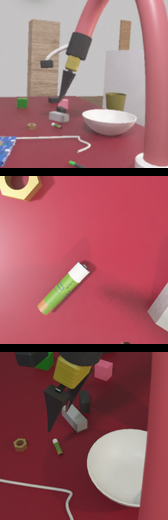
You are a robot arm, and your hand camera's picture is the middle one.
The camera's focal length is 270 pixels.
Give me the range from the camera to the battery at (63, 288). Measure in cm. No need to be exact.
I'd say 18 cm.
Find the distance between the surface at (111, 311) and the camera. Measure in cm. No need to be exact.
19 cm or so.
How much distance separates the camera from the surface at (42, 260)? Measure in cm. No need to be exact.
About 19 cm from the camera.
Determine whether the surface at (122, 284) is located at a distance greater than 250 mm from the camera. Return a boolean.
false
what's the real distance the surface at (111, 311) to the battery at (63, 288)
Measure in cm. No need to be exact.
~4 cm
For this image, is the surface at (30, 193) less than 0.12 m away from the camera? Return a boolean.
false
